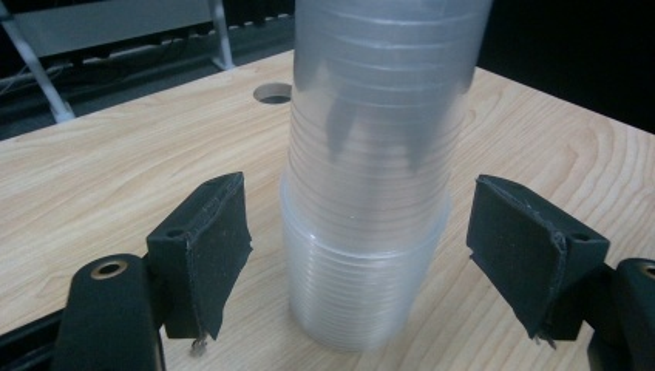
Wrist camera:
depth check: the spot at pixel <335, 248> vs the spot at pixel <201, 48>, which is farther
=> The spot at pixel <201, 48>.
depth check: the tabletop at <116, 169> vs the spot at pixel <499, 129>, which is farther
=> The spot at pixel <499, 129>.
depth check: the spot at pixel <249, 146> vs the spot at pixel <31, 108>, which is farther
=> The spot at pixel <31, 108>.
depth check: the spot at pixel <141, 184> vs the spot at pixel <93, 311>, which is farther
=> The spot at pixel <141, 184>.
